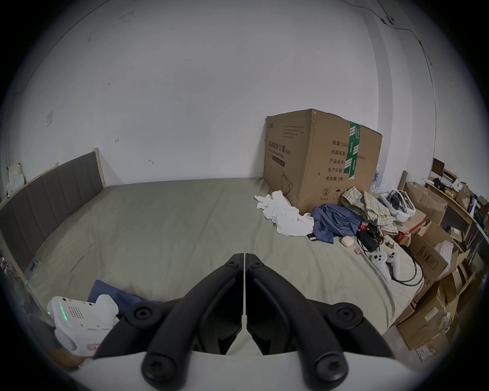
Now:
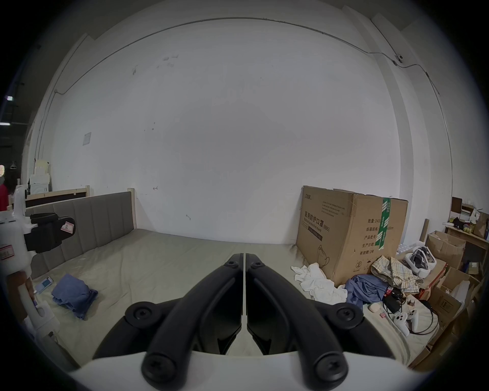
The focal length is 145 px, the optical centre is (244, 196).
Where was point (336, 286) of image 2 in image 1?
[301, 214]
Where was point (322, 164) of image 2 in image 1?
[287, 95]
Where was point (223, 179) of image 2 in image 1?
[181, 116]
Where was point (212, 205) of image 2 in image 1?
[172, 144]
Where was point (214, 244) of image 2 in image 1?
[178, 183]
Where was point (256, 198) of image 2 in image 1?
[217, 131]
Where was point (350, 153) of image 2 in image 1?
[320, 87]
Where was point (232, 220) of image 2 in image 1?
[194, 157]
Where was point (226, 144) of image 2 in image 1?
[182, 81]
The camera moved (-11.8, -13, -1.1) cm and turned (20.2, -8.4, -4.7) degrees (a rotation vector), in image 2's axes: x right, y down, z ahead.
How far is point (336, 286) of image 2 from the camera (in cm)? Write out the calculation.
In image 1: (301, 214)
Lens distortion: too large to triangulate
Estimated depth ≈ 55.3 cm
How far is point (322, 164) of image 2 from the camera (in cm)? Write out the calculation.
In image 1: (287, 95)
Lens distortion: too large to triangulate
Estimated depth ≈ 109.4 cm
